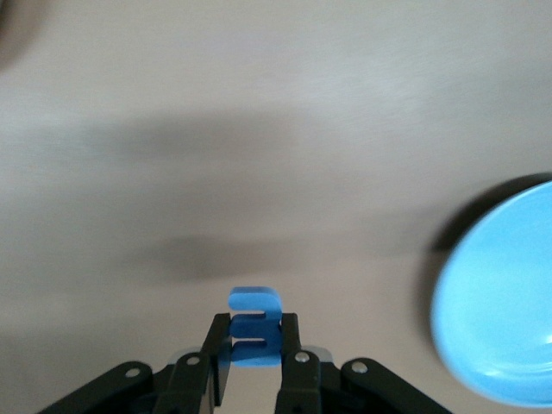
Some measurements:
**Range to point 181,133?**
Around 24.3 cm.

**Determine the distance from the small blue letter at 254,324 to point 207,306. Don't guess: give 'absent' if it isn't shown.**
That's roughly 14.7 cm.

**Give me the range from the camera to point 442,310.**
About 26.5 cm from the camera.

**is the camera less than 10 cm away from the blue plate
(Y/N)
Don't guess: give 'absent' if it isn't shown.**
N

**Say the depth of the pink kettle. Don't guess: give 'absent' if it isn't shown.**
absent

